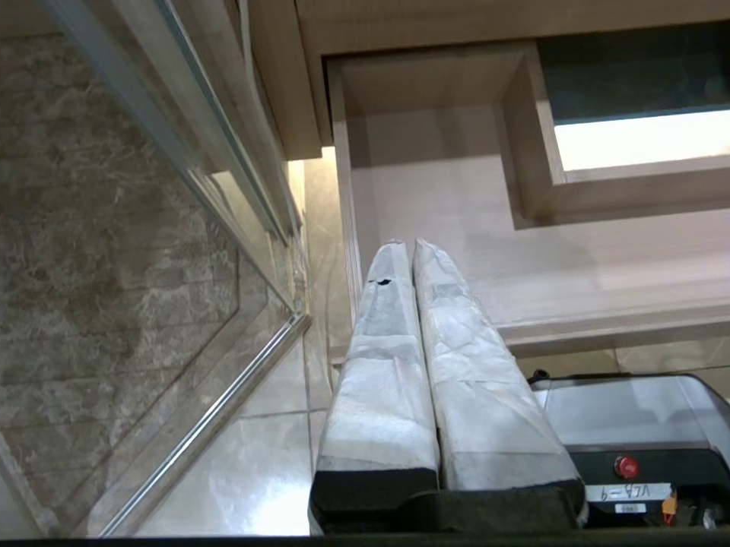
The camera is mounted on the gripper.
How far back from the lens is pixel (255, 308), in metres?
~0.870 m.

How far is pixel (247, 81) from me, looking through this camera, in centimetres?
~53.2 cm.

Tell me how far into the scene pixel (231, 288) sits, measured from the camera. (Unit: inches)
~34.8 in.

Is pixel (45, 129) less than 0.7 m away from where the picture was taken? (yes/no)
No.

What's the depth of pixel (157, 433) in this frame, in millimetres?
~800 mm.

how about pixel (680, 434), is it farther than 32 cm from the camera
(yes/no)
Yes.

